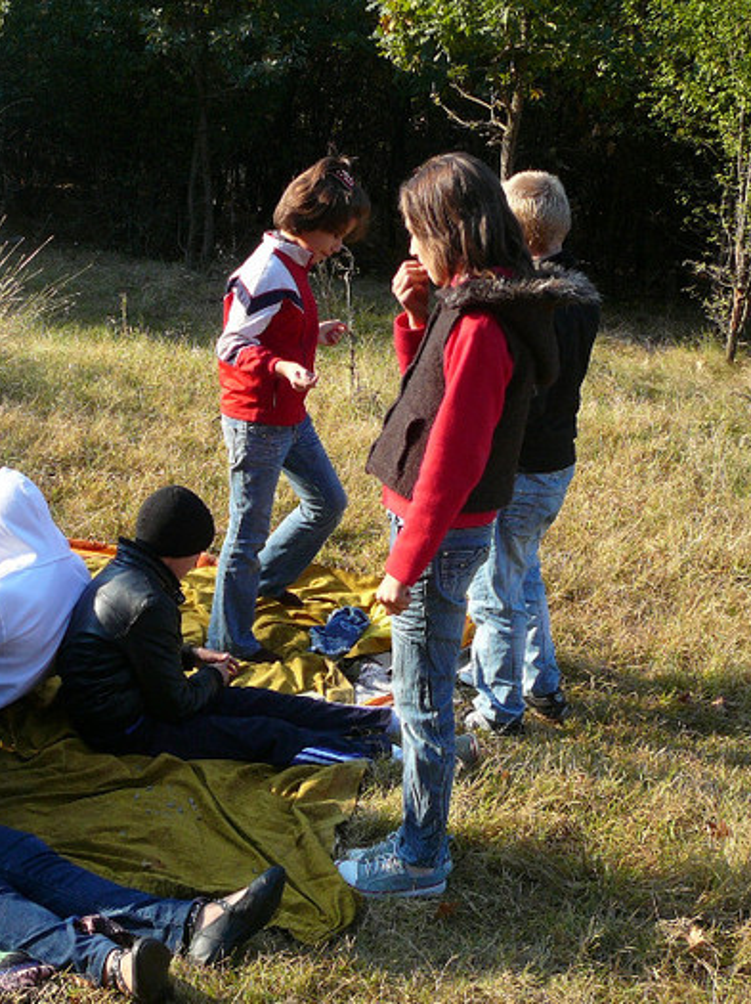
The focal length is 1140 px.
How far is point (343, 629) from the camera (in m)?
4.852
